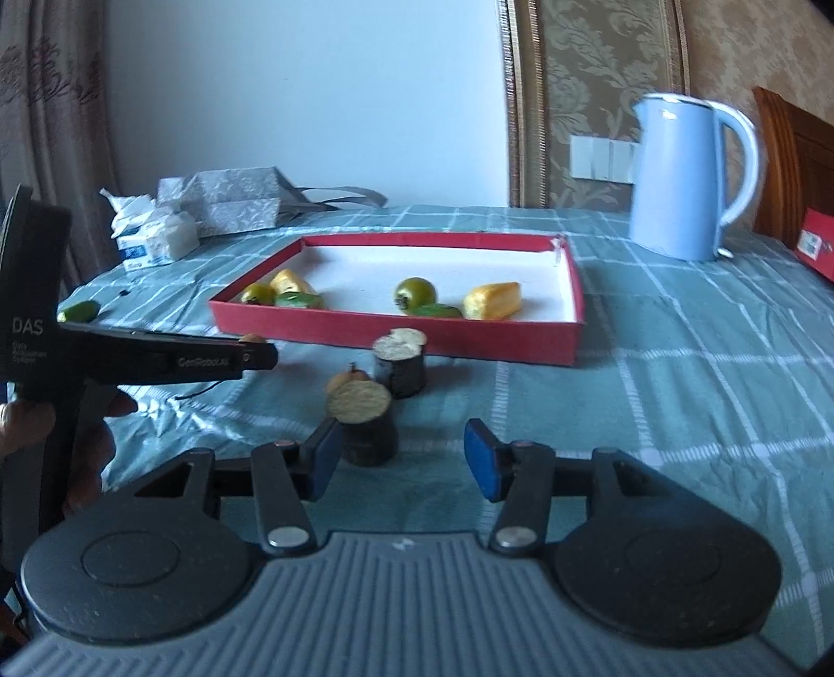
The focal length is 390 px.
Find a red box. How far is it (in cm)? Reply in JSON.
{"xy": [357, 271], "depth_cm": 43.0}
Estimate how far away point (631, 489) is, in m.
0.069
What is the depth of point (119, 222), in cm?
55.5
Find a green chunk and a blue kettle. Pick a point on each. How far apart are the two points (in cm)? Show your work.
Green chunk: pixel (291, 299), depth ≈ 30.8 cm
Blue kettle: pixel (682, 215), depth ≈ 40.9 cm
Difference in the image plane ≈ 48.7 cm
Depth difference = 40.9 - 30.8 = 10.1 cm
Total distance = √(difference in the image plane² + depth difference²) = √(48.7² + 10.1²) = 49.7 cm
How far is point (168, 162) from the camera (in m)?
0.948
